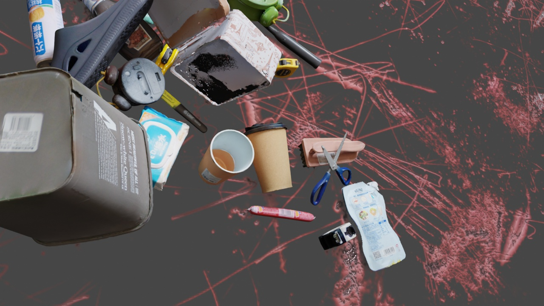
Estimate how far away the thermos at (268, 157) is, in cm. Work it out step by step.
Edges: (262, 123), (277, 190)
True size parallel to the image plane ≈ 13.7 cm
Size in pixels = sqrt((277 - 262)^2 + (190 - 123)^2) = 69 px
Focal length ≈ 390 px
Distance = focal length * true size / size in pixels = 390 * 13.7 / 69 = 77.4 cm
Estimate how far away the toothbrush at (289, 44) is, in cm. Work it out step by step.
Edges: (266, 26), (319, 66)
True size parallel to the image plane ≈ 15.7 cm
Size in pixels = sqrt((319 - 266)^2 + (66 - 26)^2) = 66 px
Distance = focal length * true size / size in pixels = 390 * 15.7 / 66 = 92.8 cm
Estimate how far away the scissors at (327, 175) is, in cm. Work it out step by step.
Edges: (347, 132), (313, 204)
True size parallel to the image plane ≈ 16.8 cm
Size in pixels = sqrt((347 - 313)^2 + (204 - 132)^2) = 80 px
Distance = focal length * true size / size in pixels = 390 * 16.8 / 80 = 81.9 cm
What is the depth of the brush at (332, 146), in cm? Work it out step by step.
Edges: (299, 146), (365, 145)
True size parallel to the image plane ≈ 14.5 cm
Size in pixels = sqrt((365 - 299)^2 + (146 - 145)^2) = 66 px
Distance = focal length * true size / size in pixels = 390 * 14.5 / 66 = 85.7 cm
